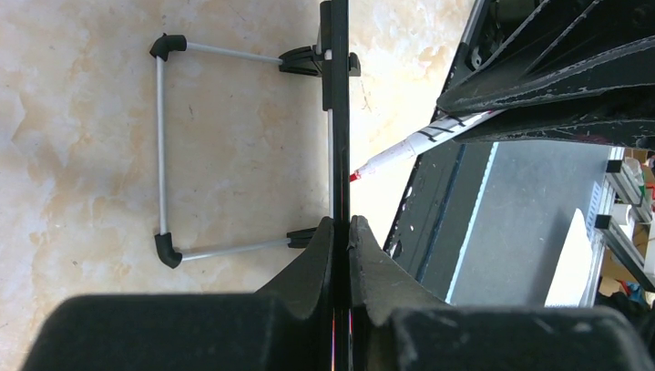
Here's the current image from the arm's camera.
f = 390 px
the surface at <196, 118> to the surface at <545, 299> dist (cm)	60.9
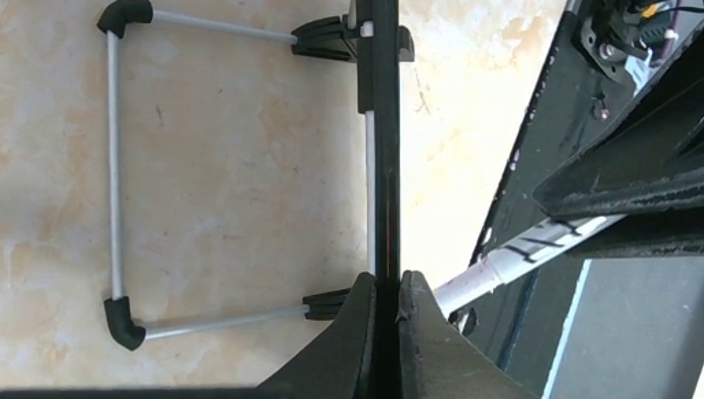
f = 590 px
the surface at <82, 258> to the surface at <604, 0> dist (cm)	45.1
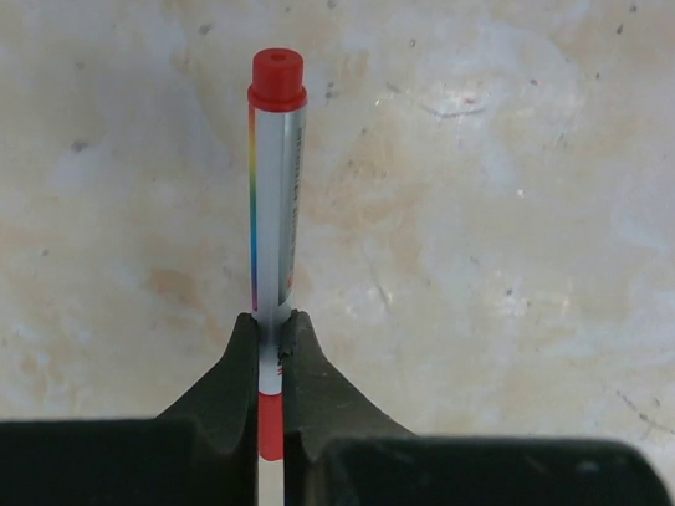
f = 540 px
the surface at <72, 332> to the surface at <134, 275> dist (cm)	3.9
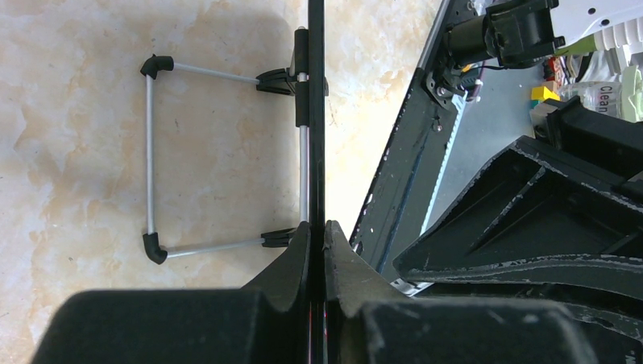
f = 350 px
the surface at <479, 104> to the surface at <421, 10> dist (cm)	20.8
